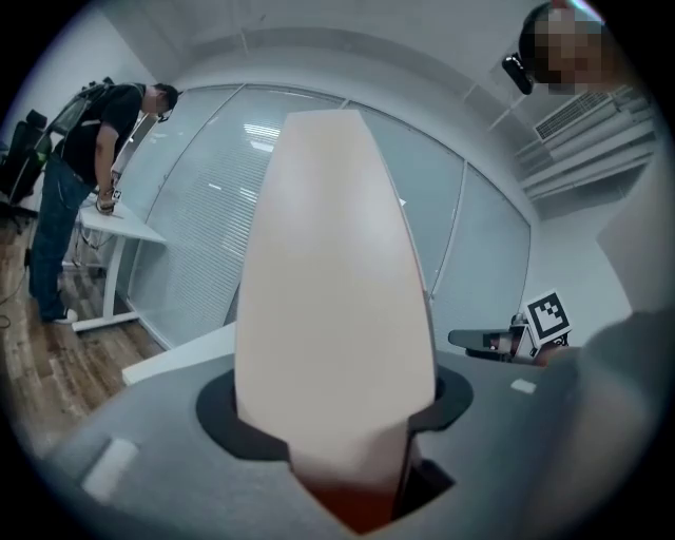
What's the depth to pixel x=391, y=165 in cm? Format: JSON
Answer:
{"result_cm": 94.9}
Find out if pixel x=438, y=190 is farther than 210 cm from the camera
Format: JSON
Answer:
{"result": false}
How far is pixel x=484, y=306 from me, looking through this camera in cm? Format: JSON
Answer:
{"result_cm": 96.0}
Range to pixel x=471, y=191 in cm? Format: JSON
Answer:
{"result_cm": 100.2}
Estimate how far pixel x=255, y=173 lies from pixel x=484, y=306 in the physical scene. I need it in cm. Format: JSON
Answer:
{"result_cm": 190.5}
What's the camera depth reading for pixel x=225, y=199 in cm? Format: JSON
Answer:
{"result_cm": 85.3}
